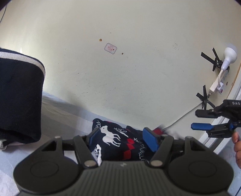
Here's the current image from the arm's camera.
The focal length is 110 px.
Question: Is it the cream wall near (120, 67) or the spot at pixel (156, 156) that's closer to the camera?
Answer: the spot at pixel (156, 156)

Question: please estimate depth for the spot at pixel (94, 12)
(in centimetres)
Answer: 24.0cm

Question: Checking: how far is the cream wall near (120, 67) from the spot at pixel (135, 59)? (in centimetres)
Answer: 5.2cm

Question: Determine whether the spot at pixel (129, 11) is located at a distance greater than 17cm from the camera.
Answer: yes

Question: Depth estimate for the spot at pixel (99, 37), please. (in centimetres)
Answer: 27.8cm

